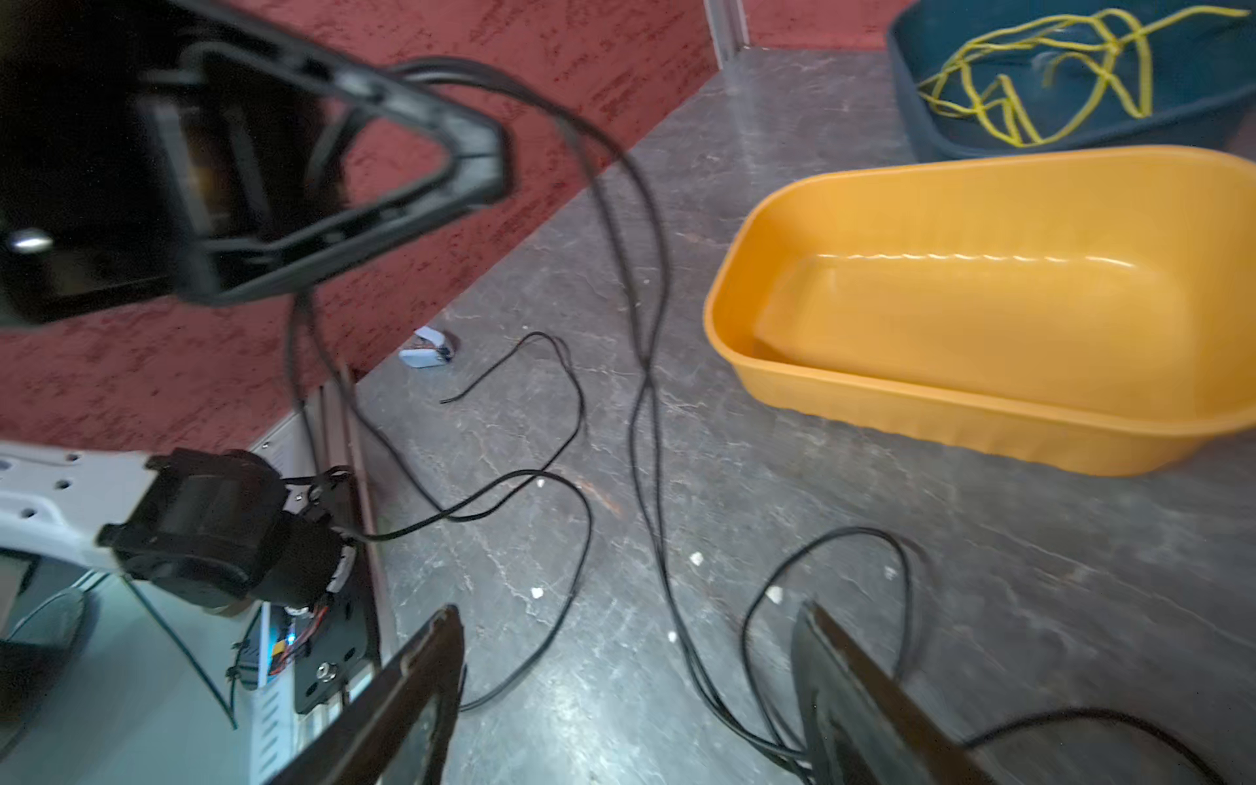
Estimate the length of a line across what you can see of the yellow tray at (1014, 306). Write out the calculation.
Real size ≈ 16.7 cm
Edge pixels: (980, 159), (980, 450)
Size in pixels = 450 - 159 = 291 px
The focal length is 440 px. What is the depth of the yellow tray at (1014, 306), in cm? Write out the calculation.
Distance from the camera = focal length × real size / size in pixels = 440 × 16.7 / 291 = 25.3 cm
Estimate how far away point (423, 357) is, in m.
0.51
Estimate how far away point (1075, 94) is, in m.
0.33
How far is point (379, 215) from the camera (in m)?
0.11
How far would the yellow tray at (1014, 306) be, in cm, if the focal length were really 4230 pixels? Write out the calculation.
Distance from the camera = focal length × real size / size in pixels = 4230 × 16.7 / 291 = 242.8 cm
